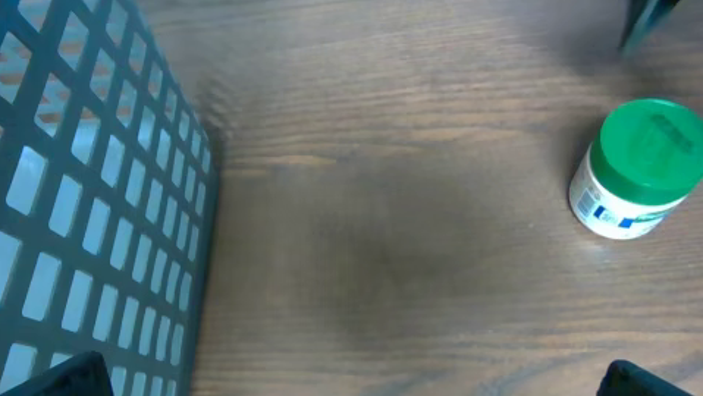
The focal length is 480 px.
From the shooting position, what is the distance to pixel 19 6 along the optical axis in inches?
7.63

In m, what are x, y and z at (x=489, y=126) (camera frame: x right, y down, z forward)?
(0.118, -0.061, 0.409)

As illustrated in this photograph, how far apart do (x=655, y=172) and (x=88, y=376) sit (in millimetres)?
305

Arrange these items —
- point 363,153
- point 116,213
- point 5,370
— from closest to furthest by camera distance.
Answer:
point 5,370
point 116,213
point 363,153

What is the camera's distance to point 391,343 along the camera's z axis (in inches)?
13.43

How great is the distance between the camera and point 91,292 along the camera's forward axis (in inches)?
8.72

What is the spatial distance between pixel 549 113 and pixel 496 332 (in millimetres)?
194

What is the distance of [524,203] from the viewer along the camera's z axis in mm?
373

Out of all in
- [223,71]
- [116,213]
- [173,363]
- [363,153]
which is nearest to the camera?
[116,213]

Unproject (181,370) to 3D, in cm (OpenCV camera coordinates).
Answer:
(-11.6, 11.8, 32.3)

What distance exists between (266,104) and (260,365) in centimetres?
23.9

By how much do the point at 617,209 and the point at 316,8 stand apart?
354 millimetres

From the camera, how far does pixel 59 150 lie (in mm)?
208

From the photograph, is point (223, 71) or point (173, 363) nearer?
point (173, 363)

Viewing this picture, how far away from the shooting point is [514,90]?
421mm

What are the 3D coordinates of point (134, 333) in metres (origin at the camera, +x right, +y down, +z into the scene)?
(-0.118, 0.074, 0.259)

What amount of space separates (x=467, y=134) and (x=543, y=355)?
189mm

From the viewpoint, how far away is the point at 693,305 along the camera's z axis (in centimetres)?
32.0

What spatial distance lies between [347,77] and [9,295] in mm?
343

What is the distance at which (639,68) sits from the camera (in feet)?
1.347

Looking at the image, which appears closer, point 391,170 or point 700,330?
point 700,330

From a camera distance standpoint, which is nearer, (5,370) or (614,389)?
(614,389)

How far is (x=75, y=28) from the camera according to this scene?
0.224 m
